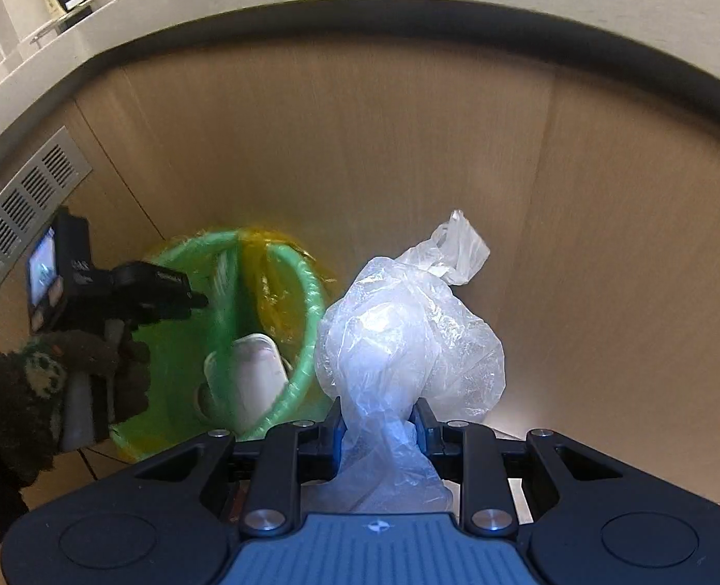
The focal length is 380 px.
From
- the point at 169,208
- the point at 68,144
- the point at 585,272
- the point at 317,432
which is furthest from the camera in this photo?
the point at 169,208

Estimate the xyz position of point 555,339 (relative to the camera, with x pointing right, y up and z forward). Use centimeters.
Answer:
(18.2, -4.2, 32.9)

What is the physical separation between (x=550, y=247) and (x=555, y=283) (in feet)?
0.122

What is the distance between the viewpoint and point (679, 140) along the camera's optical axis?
14.6 centimetres

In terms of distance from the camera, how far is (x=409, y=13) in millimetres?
187

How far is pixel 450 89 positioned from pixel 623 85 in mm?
112

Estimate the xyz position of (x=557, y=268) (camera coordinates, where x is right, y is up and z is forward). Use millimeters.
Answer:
(154, 21, 276)

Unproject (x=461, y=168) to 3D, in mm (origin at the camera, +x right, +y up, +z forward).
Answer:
(74, 93, 273)

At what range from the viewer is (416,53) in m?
0.215

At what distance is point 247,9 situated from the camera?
0.719ft

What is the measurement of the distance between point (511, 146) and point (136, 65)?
15.61 inches

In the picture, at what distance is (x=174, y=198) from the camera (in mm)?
517

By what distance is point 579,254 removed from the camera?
25.2 cm

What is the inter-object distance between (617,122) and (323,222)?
31.0 centimetres

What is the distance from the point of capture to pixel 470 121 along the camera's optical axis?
0.775 feet

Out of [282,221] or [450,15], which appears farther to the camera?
[282,221]

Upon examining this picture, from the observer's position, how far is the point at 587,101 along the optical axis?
0.170 metres

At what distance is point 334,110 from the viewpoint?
29.1 cm

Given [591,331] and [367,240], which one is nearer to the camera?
[591,331]

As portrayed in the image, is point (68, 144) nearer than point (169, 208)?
Yes

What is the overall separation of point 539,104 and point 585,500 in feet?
0.706

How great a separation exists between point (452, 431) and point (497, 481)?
0.031 meters

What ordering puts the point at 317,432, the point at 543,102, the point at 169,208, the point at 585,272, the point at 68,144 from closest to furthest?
the point at 317,432
the point at 543,102
the point at 585,272
the point at 68,144
the point at 169,208
